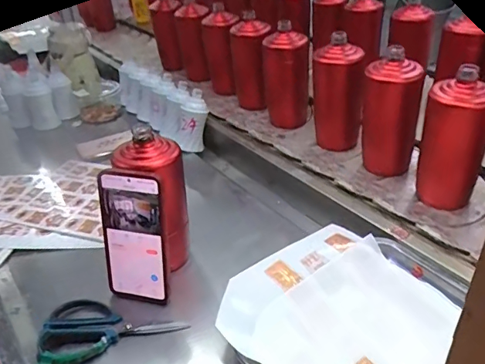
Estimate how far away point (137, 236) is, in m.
0.530
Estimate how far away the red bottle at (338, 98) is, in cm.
78.3
